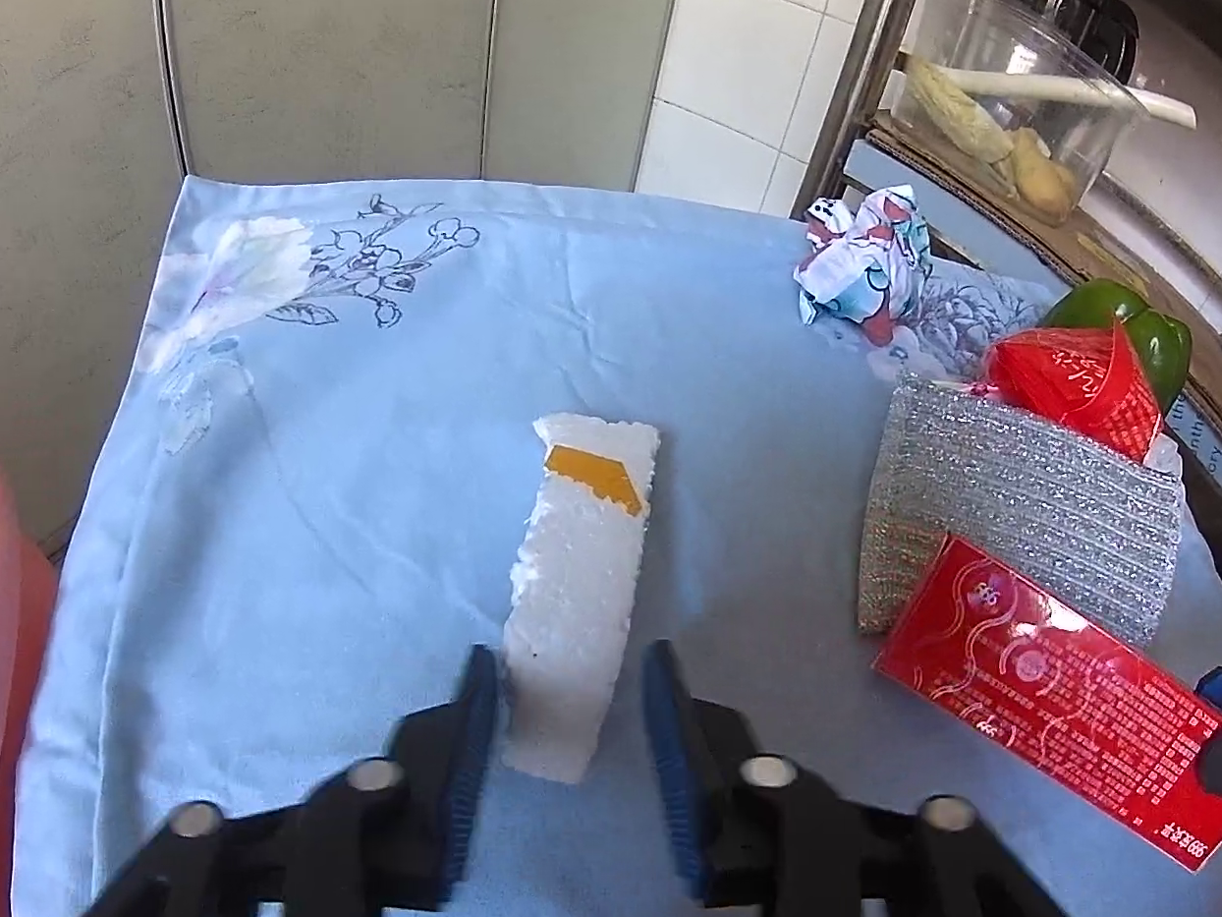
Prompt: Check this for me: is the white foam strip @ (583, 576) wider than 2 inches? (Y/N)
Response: N

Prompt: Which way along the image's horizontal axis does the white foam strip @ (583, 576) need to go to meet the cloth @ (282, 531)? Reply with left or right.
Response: left

